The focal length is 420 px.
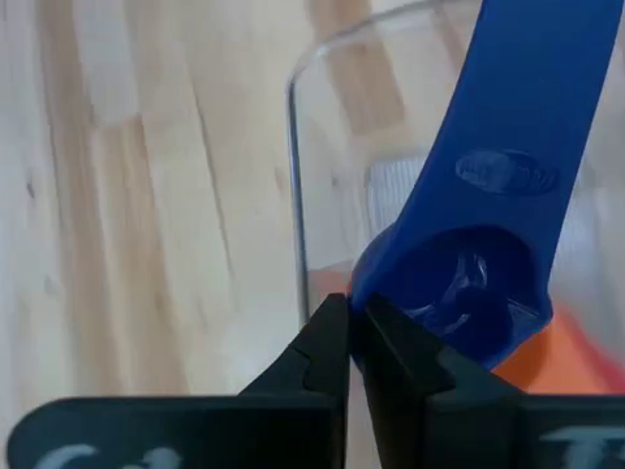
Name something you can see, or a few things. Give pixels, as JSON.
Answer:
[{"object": "dark blue cup", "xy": [466, 279]}]

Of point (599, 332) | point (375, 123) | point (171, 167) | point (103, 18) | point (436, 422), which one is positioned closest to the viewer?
point (436, 422)

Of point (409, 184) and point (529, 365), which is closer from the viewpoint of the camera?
point (529, 365)

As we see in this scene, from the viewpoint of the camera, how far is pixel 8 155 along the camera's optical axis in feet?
1.084

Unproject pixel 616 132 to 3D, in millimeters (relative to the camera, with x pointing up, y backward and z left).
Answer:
(56, -228, -166)

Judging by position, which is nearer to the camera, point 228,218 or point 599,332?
point 599,332

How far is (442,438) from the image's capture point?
0.053 metres

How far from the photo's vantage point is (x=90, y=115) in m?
0.318

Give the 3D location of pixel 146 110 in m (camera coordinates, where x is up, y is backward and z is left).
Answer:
(0.090, -0.306, 0.121)

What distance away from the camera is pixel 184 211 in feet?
0.932

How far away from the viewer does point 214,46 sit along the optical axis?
11.89 inches

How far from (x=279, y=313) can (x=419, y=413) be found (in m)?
0.200

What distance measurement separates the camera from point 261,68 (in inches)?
11.40

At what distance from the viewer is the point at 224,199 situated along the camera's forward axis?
27.8 cm

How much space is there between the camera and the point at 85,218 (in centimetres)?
30.2

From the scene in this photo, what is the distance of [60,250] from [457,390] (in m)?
0.317

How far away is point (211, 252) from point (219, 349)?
6.2 cm

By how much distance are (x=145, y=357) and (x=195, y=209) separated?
102mm
